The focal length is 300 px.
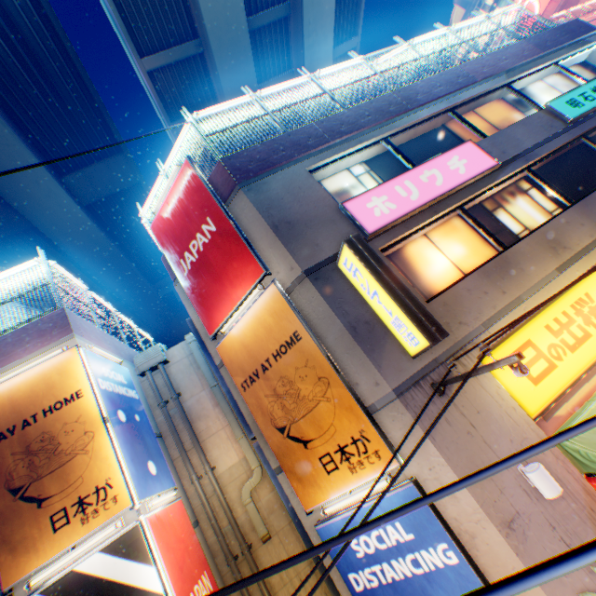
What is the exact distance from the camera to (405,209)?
7.24 metres

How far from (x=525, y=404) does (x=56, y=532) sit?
9.96 m

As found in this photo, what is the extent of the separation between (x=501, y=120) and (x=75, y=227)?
23.4 meters

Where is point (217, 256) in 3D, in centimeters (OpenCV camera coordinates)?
(-209, -108, 775)

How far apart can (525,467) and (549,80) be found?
46.1 ft

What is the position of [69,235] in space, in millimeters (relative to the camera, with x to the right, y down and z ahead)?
(-15020, -4130, 19578)

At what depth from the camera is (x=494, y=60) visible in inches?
415

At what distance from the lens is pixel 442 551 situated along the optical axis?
490cm

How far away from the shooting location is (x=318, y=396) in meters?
6.16

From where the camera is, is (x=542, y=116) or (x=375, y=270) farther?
(x=542, y=116)

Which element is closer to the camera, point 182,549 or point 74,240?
point 182,549

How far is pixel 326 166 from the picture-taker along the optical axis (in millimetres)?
8156

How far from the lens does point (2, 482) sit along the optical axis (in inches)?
265

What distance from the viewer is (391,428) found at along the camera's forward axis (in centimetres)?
554

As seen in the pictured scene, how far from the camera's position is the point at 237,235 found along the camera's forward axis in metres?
7.30

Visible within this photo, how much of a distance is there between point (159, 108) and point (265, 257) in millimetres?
15914

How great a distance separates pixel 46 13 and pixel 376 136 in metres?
15.9

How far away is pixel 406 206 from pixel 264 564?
11245 mm

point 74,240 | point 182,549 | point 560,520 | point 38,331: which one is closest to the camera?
point 560,520

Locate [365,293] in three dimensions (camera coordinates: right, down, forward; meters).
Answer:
(1.39, -0.09, 6.12)

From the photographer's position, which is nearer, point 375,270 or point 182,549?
point 375,270

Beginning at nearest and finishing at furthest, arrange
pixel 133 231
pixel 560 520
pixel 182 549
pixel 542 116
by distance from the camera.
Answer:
pixel 560 520 < pixel 182 549 < pixel 542 116 < pixel 133 231

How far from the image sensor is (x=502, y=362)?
3771 millimetres
